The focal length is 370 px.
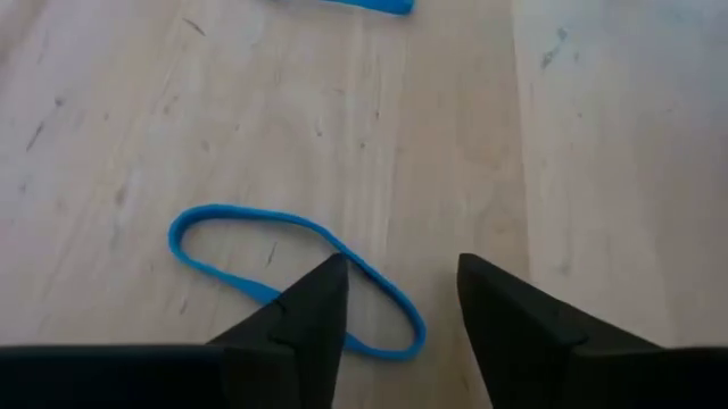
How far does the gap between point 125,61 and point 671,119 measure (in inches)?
8.19

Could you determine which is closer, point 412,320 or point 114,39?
point 412,320

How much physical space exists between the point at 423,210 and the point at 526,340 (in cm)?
5.7

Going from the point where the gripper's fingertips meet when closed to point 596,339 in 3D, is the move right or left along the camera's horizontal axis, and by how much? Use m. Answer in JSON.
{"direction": "right", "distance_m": 0.027}

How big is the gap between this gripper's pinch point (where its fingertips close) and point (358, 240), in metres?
0.016

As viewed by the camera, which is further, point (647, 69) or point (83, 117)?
point (647, 69)

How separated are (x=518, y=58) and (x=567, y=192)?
0.060 metres

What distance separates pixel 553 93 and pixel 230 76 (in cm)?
12.2

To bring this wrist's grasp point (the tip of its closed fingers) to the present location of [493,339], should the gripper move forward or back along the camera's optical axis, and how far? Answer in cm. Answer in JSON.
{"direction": "back", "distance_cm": 2.7}

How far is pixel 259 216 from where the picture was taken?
11.0 centimetres

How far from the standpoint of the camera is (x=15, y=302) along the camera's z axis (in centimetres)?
9.4

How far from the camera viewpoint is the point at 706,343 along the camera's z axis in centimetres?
11.5

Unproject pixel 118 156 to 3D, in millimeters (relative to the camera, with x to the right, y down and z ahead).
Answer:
(-76, -15, 111)

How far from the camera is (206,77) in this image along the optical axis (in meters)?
0.126

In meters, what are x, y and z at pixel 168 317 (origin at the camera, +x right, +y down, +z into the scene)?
(-0.053, 0.030, 0.098)

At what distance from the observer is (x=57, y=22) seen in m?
0.126

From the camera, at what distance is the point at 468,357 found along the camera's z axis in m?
0.104

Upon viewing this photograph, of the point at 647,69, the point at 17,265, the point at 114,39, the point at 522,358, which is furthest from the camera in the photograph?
the point at 647,69

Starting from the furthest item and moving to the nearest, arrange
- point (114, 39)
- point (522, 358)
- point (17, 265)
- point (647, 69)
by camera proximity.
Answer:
point (647, 69) > point (114, 39) > point (17, 265) > point (522, 358)

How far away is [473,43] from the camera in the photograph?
0.148 meters

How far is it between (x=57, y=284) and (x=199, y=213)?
4.0 cm

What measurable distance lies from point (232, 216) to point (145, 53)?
2.70 inches

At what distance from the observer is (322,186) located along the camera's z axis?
117 millimetres

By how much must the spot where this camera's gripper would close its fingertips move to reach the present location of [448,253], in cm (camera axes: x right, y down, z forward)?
(1.5, -0.4, 0.6)

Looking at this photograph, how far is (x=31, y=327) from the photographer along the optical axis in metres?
0.093

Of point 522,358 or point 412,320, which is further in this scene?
point 412,320

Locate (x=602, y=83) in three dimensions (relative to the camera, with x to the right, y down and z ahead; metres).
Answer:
(0.097, -0.051, 0.151)
